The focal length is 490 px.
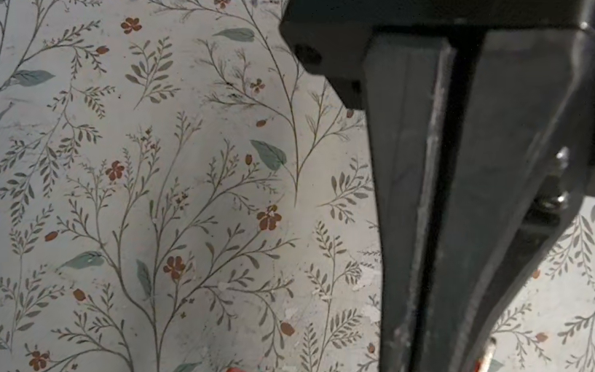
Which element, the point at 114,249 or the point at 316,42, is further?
the point at 114,249

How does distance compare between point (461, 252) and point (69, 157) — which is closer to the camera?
point (461, 252)

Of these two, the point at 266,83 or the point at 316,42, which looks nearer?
the point at 316,42

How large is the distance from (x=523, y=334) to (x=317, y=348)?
144 millimetres

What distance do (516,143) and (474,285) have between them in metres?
0.03

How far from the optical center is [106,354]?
1.145 feet

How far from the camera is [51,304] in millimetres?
369

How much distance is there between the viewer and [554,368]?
0.30m

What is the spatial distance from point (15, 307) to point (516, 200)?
0.38 metres

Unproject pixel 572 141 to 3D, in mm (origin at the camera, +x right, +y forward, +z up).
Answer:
(59, 100, 9)

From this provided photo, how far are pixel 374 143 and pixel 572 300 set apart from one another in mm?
288

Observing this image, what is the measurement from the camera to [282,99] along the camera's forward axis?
415 millimetres

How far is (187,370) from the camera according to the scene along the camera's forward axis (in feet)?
1.10

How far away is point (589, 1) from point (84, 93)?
16.39 inches

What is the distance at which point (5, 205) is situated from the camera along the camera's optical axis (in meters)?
0.41

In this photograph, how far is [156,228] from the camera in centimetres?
38.3

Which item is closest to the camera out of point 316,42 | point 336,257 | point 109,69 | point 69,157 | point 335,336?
point 316,42

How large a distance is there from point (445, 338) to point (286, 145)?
0.31 m

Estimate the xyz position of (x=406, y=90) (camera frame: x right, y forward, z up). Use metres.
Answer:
(0.023, 0.104, 0.018)

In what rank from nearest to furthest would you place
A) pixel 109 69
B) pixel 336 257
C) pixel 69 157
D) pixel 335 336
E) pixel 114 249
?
pixel 335 336 < pixel 336 257 < pixel 114 249 < pixel 69 157 < pixel 109 69

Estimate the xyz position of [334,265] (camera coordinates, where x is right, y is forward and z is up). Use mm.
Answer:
(29, 353, -55)

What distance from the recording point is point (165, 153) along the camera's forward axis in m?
0.41

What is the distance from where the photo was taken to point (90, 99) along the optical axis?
43.7cm
